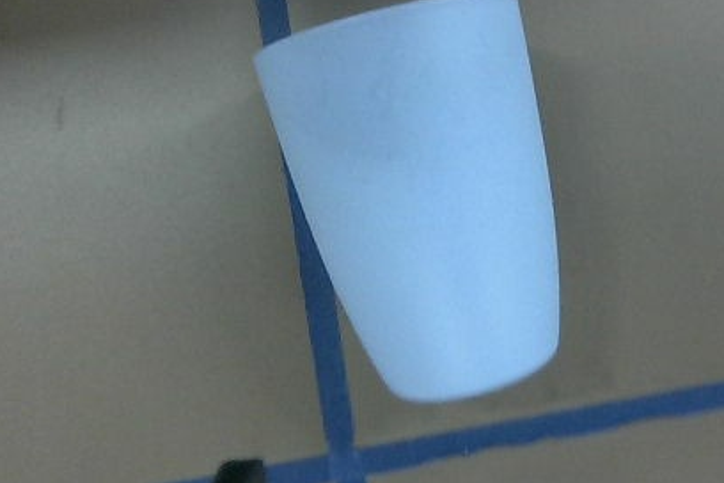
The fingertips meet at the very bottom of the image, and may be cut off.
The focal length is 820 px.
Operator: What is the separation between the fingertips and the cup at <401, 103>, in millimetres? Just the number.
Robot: 95
